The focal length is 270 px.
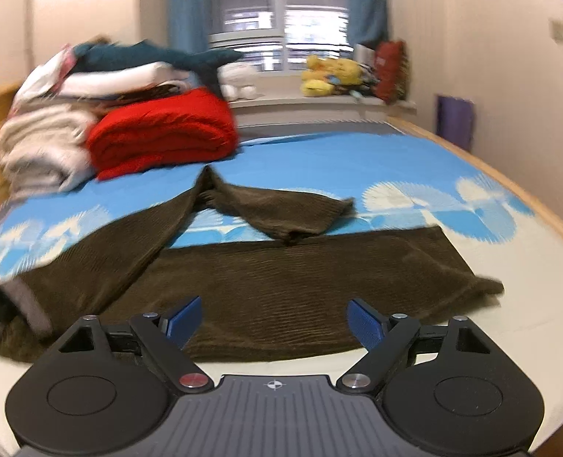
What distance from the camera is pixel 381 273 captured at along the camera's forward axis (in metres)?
0.450

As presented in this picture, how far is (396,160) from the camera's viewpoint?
38.08 inches

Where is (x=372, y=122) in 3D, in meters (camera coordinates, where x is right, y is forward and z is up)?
(0.502, 1.387, 0.588)

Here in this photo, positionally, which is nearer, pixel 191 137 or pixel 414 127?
pixel 191 137

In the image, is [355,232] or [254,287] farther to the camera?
[355,232]

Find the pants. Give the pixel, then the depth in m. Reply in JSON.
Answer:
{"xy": [297, 284], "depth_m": 0.438}

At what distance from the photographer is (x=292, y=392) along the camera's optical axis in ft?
0.174

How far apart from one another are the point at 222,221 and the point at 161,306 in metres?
0.273

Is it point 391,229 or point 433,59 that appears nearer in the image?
point 391,229

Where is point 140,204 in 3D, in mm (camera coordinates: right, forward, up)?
(-399, 707, 70)

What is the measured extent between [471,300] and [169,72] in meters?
1.186

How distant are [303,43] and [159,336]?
237.3cm

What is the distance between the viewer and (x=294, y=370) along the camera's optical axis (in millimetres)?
306

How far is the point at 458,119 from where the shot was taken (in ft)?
3.514

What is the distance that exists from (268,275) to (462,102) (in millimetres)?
1327

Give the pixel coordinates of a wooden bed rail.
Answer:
[499, 174]

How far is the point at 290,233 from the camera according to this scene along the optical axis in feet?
1.773

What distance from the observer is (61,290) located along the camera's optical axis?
1.189 feet

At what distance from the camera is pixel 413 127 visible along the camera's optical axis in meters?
1.354
